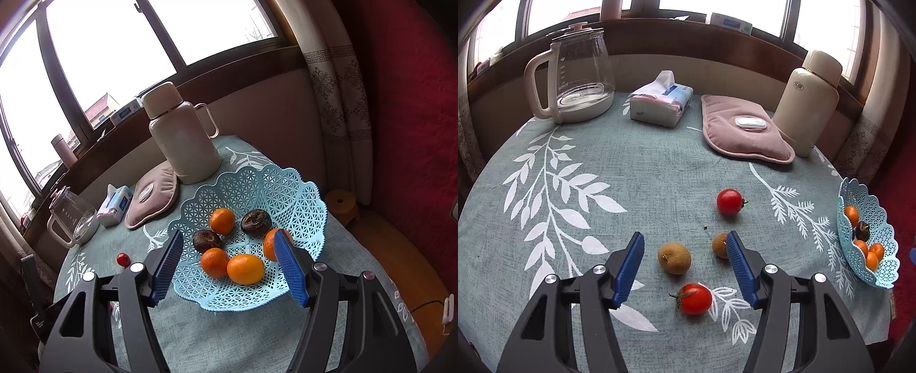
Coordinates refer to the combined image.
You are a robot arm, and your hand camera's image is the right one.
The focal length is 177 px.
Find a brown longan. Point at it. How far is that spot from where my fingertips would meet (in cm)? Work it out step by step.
Where the fingertips would meet: pixel (684, 235), depth ≈ 13.1 cm
Brown longan: pixel (674, 258), depth ≈ 13.3 cm
Ahead = object depth - fingertip depth = 13.3 - 13.1 = 0.2 cm
Right of the fingertips ≈ -0.8 cm
Down from the fingertips ≈ 2.0 cm
Straight-line distance = √(ahead² + right² + down²) = √(0.2² + (-0.8)² + 2.0²) = 2.2 cm
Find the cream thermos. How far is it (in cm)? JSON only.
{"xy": [810, 100], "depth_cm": 24.8}
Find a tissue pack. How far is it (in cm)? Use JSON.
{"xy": [661, 100], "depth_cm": 27.2}
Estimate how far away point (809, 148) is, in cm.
32.1
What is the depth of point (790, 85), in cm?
27.3
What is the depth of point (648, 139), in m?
0.257
